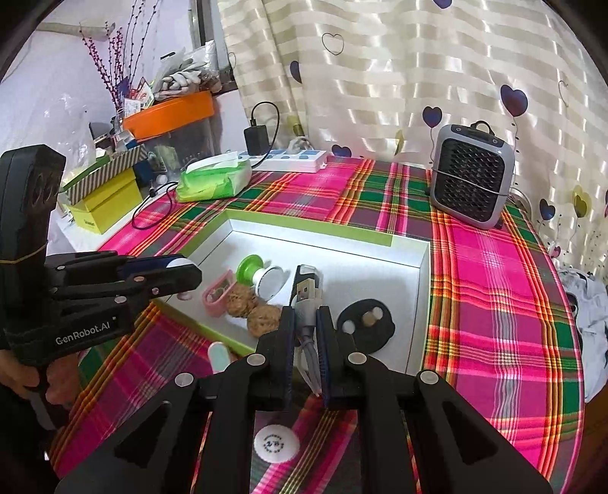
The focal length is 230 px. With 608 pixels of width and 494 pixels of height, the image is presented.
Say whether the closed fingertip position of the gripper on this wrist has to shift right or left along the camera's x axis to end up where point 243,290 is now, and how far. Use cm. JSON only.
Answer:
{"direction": "left", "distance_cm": 5.1}

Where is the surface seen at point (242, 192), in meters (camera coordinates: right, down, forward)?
(-0.111, -0.114, 0.406)

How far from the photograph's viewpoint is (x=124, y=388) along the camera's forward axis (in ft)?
0.471

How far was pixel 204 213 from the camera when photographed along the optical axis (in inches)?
14.25

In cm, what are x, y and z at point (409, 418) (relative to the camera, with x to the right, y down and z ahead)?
(3.7, 5.7, 6.1)

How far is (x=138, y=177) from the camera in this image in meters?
0.517

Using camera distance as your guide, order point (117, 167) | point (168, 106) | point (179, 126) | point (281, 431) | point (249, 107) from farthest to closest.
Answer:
point (249, 107) → point (179, 126) → point (168, 106) → point (117, 167) → point (281, 431)

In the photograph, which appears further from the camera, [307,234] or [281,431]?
[307,234]

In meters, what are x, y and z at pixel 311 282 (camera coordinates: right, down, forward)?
(0.005, 0.016, 0.135)

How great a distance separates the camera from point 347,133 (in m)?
0.462

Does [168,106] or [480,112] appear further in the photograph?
[168,106]

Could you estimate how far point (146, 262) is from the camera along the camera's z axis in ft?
0.486

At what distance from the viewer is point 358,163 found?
472 millimetres

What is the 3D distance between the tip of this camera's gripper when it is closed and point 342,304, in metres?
0.084

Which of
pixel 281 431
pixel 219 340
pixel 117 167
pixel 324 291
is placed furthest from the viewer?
pixel 117 167

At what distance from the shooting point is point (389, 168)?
0.447 m

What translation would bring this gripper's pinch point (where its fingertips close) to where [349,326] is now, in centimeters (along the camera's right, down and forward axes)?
(3.2, 1.6, 3.5)

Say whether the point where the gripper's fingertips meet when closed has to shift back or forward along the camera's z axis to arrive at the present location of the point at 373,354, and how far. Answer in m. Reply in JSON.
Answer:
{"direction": "forward", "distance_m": 0.035}

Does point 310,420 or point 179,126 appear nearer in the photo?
point 310,420

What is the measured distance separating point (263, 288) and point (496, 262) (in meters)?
0.279

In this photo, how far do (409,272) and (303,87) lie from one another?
43.9 cm

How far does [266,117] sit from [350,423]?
0.601 metres

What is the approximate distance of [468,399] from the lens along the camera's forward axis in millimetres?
118

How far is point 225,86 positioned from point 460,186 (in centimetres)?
63.2

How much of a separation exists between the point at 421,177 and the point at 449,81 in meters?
0.212

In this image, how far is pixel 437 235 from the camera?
26.8 cm

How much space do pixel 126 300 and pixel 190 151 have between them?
59.2 cm
